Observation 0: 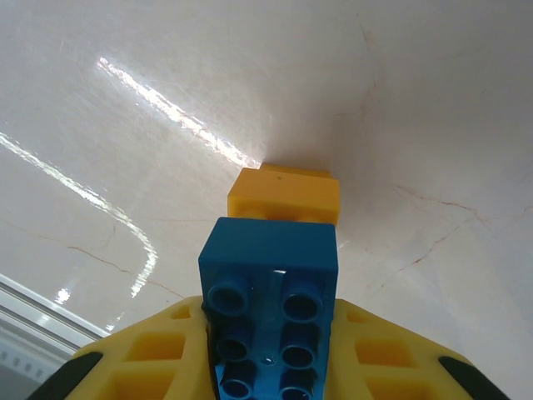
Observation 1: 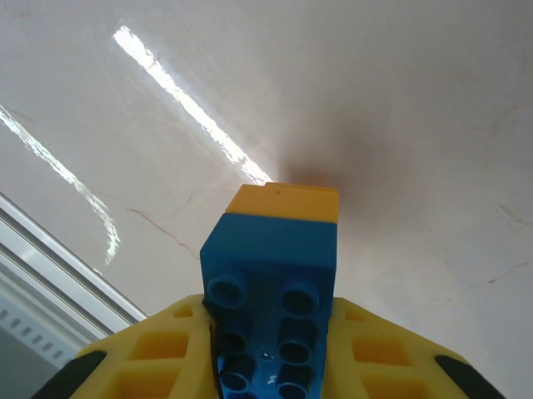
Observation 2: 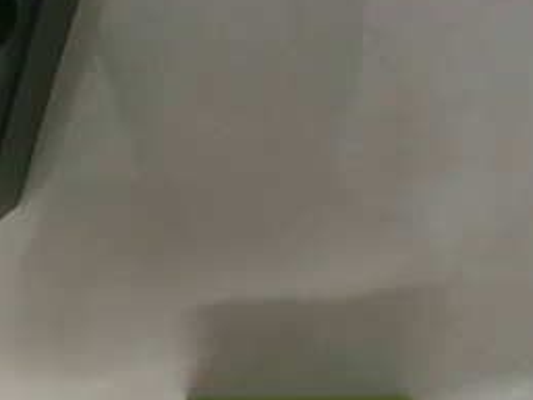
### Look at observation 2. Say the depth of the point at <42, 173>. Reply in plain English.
Maybe 10.5 centimetres.

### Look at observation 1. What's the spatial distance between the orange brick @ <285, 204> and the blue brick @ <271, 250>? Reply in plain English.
Approximately 2.3 centimetres.

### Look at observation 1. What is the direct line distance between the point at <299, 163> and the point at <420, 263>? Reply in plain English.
About 8.3 centimetres, straight-line.

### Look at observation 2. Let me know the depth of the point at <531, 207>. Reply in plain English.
Maybe 10.8 centimetres.

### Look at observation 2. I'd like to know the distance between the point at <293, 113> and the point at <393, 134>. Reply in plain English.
They're about 1.3 centimetres apart.

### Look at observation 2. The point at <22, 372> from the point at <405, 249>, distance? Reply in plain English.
It's about 5.5 centimetres.

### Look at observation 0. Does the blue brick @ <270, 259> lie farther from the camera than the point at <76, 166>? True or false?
False.

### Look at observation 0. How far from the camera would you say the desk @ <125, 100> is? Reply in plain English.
Somewhere near 14.5 centimetres.

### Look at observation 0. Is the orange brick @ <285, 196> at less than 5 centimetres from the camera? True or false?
False.

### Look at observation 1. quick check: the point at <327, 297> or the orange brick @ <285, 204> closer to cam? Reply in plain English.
The point at <327, 297>, I think.

